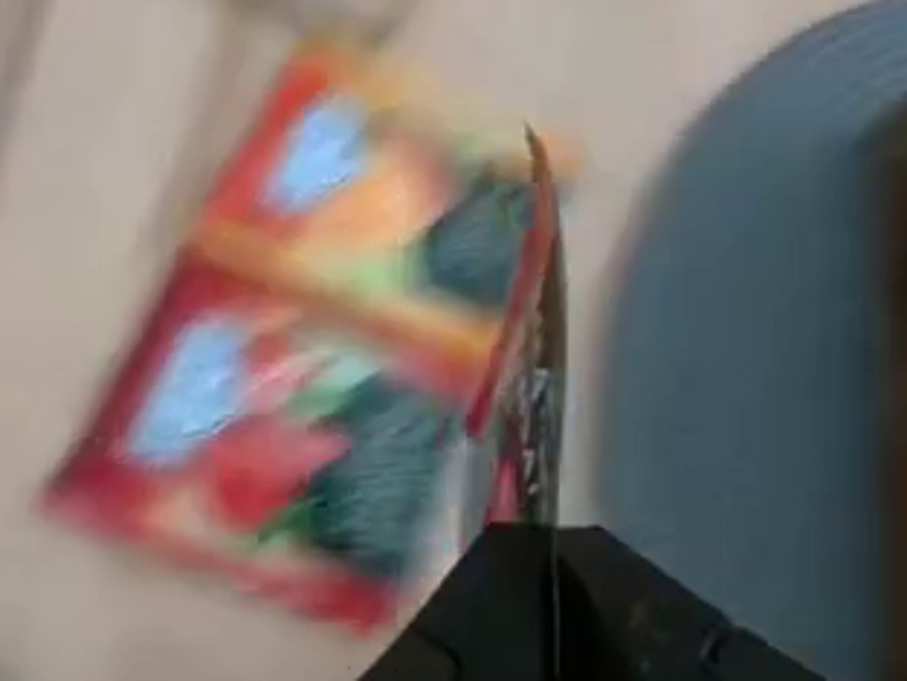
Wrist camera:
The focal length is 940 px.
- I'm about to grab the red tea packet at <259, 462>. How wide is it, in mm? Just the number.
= 74
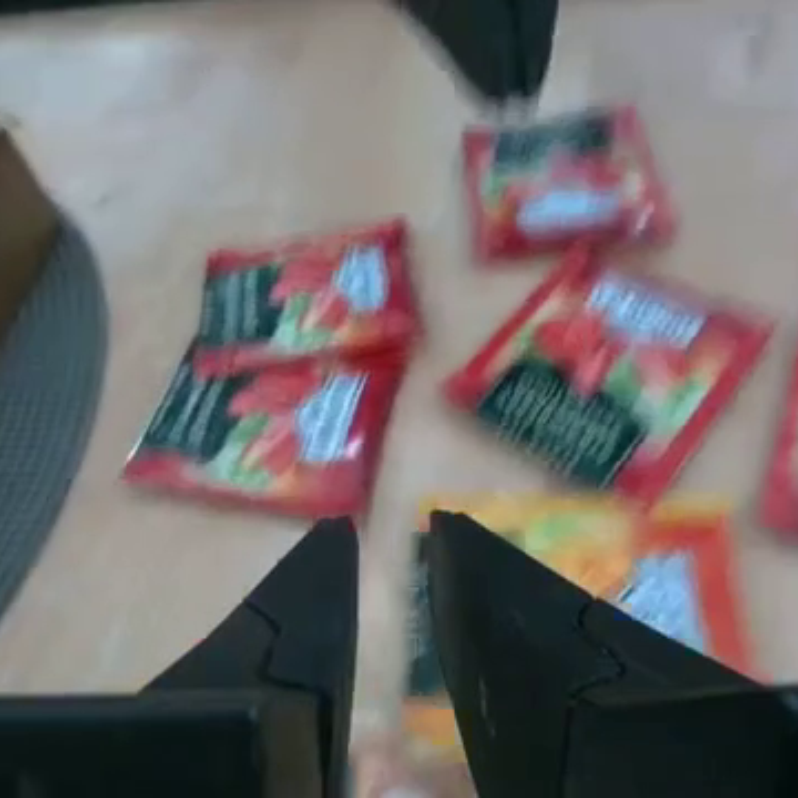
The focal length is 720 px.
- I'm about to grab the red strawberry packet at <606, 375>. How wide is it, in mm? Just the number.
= 64
